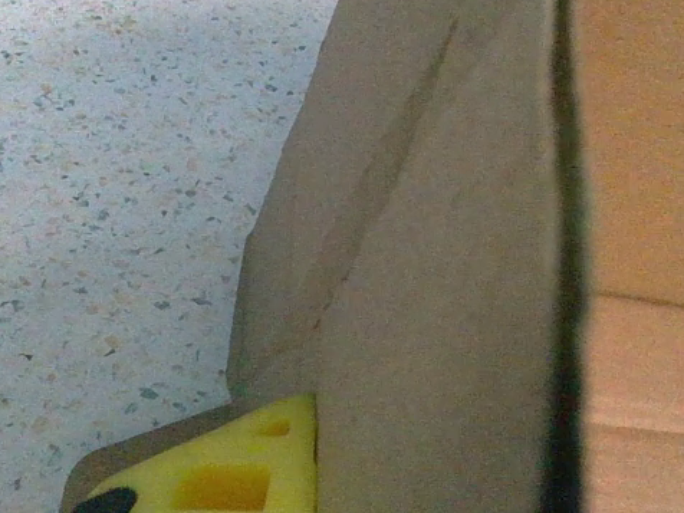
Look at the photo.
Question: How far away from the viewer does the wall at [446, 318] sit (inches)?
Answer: I'd estimate 2.1 in.

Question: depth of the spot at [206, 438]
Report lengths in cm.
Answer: 7.6 cm or so.

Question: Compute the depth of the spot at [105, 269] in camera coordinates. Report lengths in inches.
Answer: About 6.5 in.

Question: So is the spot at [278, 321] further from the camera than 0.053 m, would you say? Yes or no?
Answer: Yes.

